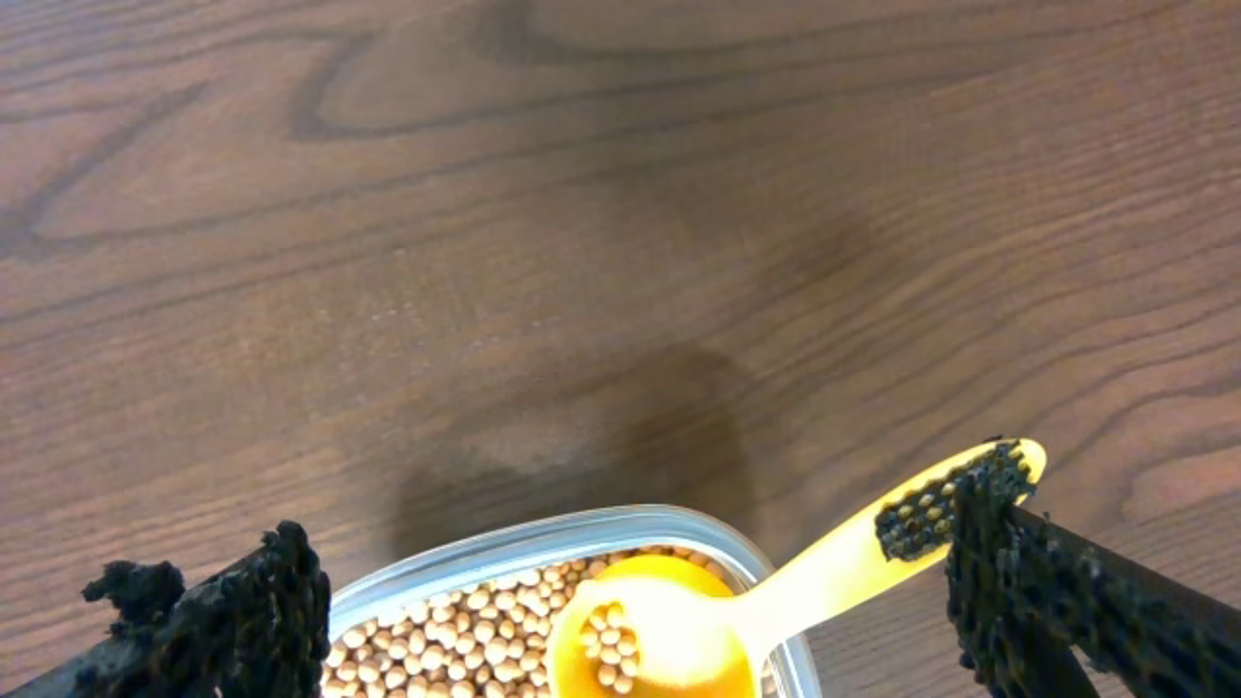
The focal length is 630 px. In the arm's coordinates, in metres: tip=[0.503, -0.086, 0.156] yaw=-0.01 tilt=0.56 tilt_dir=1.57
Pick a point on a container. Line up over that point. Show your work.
Container: pixel (584, 534)
Where the gripper would land: (617, 506)
Gap right in the image ≈ -0.010 m
Gap up in the image ≈ -0.008 m
Image right, in the arm's axes = (cos(yaw), sin(yaw)) = (cos(-0.01), sin(-0.01)) = (1.000, -0.010)
Image up, in the arm's axes = (-sin(yaw), cos(yaw)) = (0.010, 1.000)
Move = gap right × image right + gap up × image up = -0.010 × (1.000, -0.010) + (-0.008) × (0.010, 1.000) = (-0.010, -0.008) m
Goal = tip + move = (0.503, -0.086) + (-0.010, -0.008) = (0.493, -0.094) m
Distance to move = √((-0.010)² + (-0.008)²) = 0.013 m
Lined up already (within 0.02 m)? 0.013 < 0.02, so yes
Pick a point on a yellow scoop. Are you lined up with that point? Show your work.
Yellow scoop: pixel (708, 631)
Where the gripper would land: (617, 506)
Gap right in the image ≈ 0.026 m
Gap up in the image ≈ -0.035 m
Image right, in the arm's axes = (cos(yaw), sin(yaw)) = (cos(-0.01), sin(-0.01)) = (1.000, -0.010)
Image up, in the arm's axes = (-sin(yaw), cos(yaw)) = (0.010, 1.000)
Move = gap right × image right + gap up × image up = 0.026 × (1.000, -0.010) + (-0.035) × (0.010, 1.000) = (0.026, -0.035) m
Goal = tip + move = (0.503, -0.086) + (0.026, -0.035) = (0.529, -0.121) m
Distance to move = √(0.026² + (-0.035)²) = 0.044 m
Lined up (within 0.02 m)? 0.044 ≥ 0.02, so no
